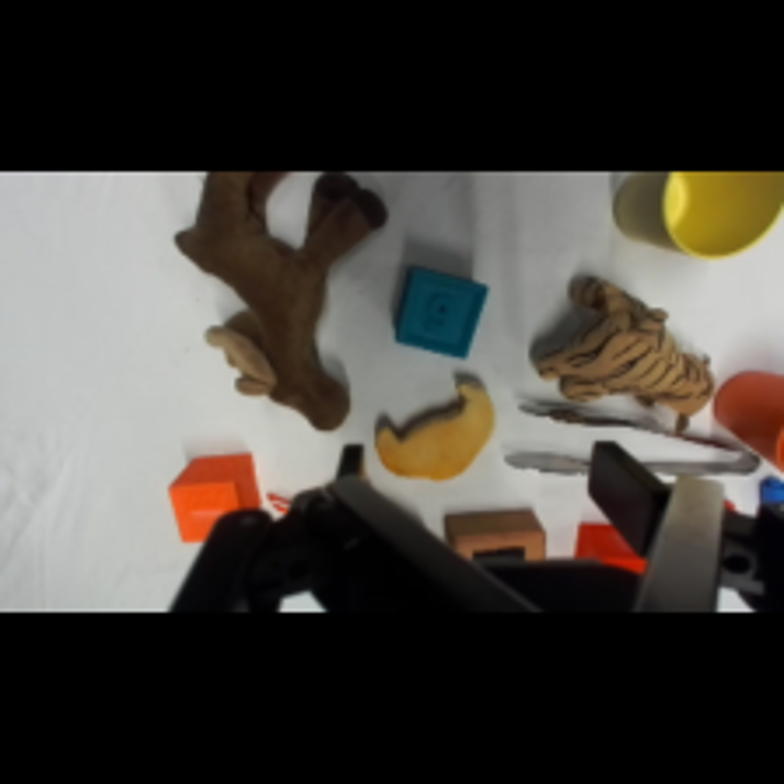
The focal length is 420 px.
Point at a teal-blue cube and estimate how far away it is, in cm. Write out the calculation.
Location: (439, 313)
Endpoints: (404, 305), (479, 323)
Size in pixels = sqrt((479 - 404)^2 + (323 - 305)^2) = 77 px
Real size ≈ 5.7 cm
Depth = focal length * real size / size in pixels = 420 * 5.7 / 77 = 31.1 cm
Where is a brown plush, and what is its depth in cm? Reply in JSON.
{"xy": [631, 351], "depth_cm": 30.4}
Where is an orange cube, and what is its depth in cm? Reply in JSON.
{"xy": [208, 491], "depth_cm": 35.2}
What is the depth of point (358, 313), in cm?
36.1
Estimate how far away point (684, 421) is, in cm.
34.1
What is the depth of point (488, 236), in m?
0.344
